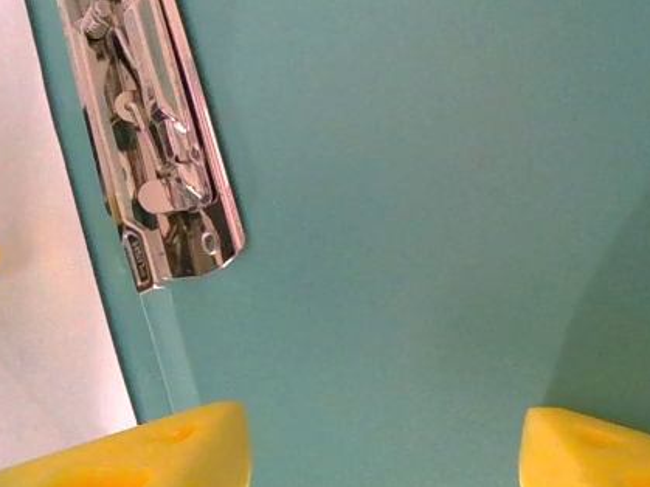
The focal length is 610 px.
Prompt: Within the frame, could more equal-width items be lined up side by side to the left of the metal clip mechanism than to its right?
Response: no

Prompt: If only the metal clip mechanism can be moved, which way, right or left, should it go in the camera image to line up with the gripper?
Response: right

